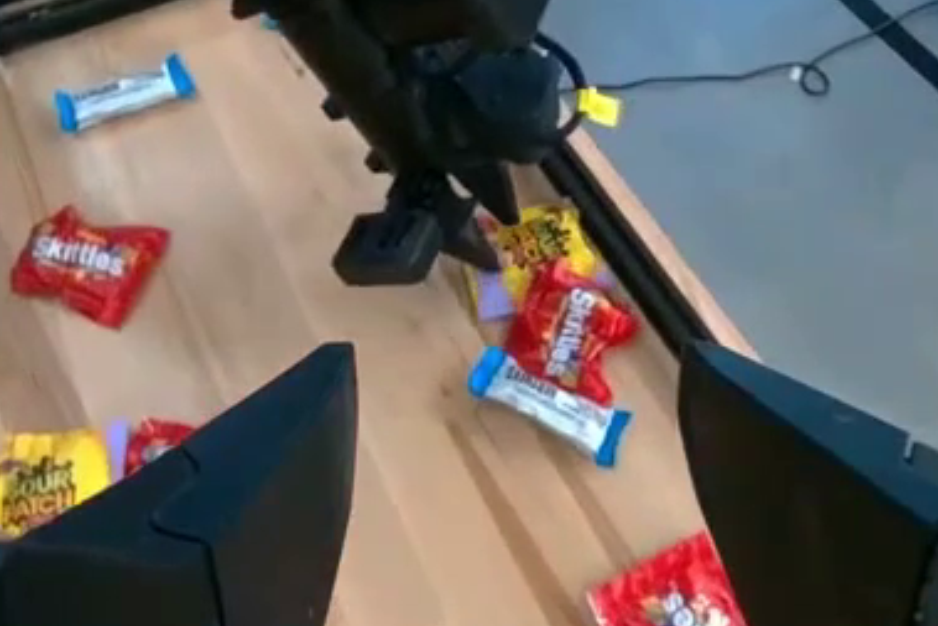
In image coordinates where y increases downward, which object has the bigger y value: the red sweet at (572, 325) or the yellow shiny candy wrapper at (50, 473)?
the yellow shiny candy wrapper

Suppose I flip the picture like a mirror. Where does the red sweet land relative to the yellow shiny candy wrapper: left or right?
left

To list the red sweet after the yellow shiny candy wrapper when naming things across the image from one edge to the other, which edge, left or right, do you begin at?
left

